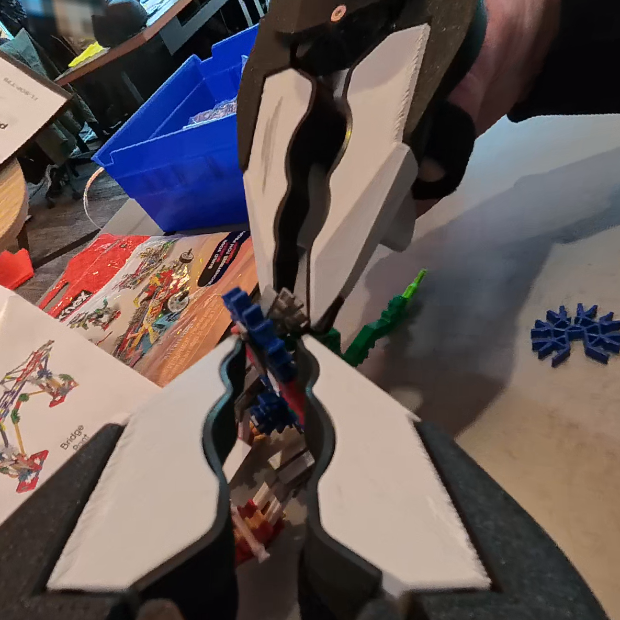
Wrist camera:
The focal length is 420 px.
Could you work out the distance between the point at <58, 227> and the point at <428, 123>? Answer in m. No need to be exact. 3.74 m
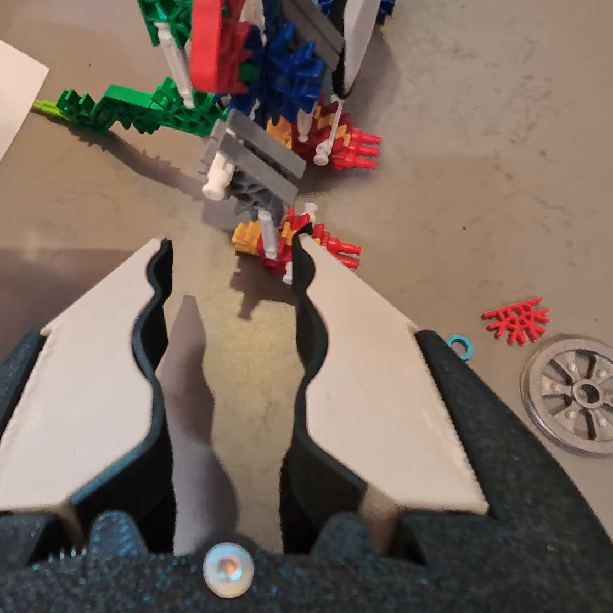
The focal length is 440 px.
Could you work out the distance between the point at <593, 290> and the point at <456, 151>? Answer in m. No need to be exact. 0.08 m
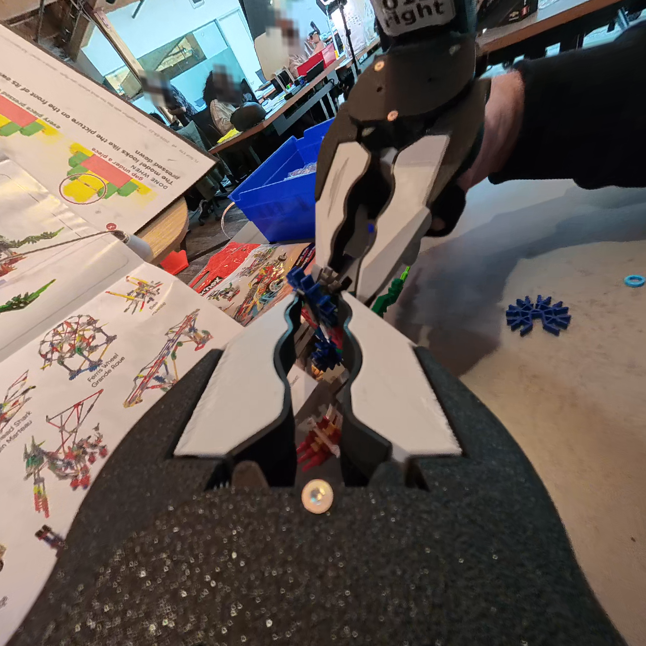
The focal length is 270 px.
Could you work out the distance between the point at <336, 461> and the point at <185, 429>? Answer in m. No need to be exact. 0.16 m
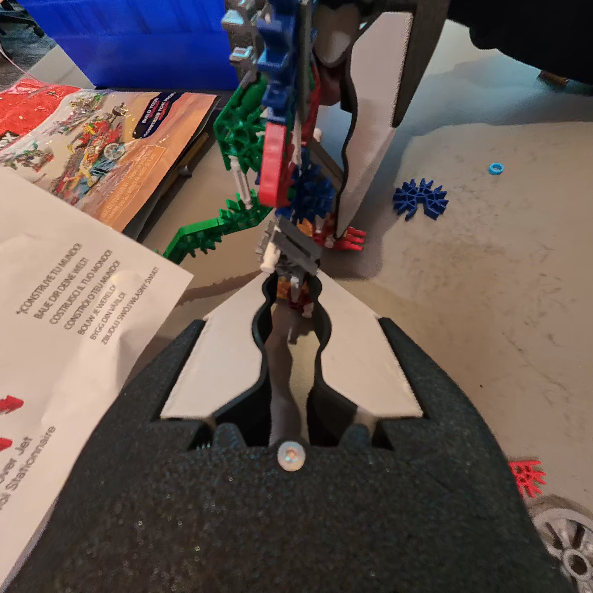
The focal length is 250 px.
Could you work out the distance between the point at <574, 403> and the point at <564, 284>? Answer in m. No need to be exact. 0.07 m
